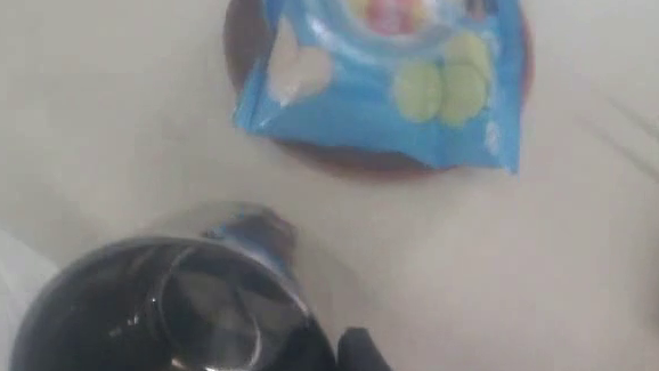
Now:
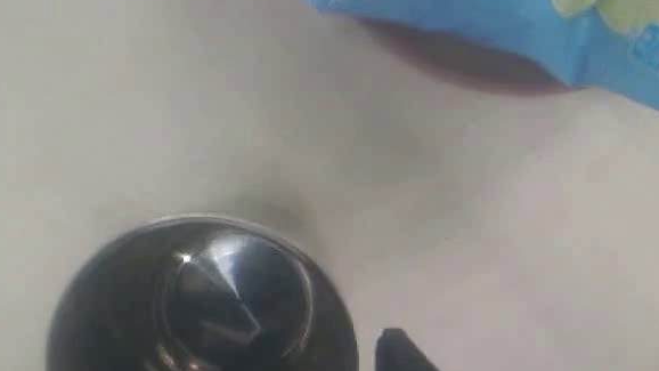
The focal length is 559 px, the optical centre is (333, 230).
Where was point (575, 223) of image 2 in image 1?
[478, 272]
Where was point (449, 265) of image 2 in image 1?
[390, 319]
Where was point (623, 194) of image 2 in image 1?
[509, 245]
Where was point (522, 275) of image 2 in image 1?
[449, 319]
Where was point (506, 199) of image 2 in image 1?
[422, 261]
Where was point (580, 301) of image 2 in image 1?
[500, 333]
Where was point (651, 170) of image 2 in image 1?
[525, 225]
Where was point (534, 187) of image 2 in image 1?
[441, 250]
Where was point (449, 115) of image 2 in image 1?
[367, 209]
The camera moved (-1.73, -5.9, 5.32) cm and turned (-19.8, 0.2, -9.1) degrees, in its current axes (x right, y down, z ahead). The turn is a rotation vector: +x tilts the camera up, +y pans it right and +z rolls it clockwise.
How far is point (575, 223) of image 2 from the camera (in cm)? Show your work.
Match in image 1: (478, 272)
Lens distortion: small
With the camera's turn undone = (478, 272) rotated by (19.8, -0.2, 9.1) degrees = (487, 99)
Disparity in y = 99 − 223 = -124 px
Pixels from centre = 99 − 230 = -131 px
Depth = (focal length × move down − pixels from centre × move ahead) ÷ disparity = (559 × (-5.9) − (-131) × 5.32) ÷ (-124) = (-3298.1 − (-696.92)) ÷ (-124) = -2601.18 ÷ (-124) = 21.0 cm
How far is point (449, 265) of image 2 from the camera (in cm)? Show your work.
Match in image 1: (390, 319)
Lens distortion: small
With the camera's turn undone = (390, 319) rotated by (19.8, -0.2, 9.1) degrees = (389, 133)
Disparity in y = 133 − 265 = -132 px
Pixels from centre = 133 − 230 = -97 px
Depth = (focal length × move down − pixels from centre × move ahead) ÷ disparity = (559 × (-5.9) − (-97) × 5.32) ÷ (-132) = (-3298.1 − (-516.04)) ÷ (-132) = -2782.06 ÷ (-132) = 21.1 cm
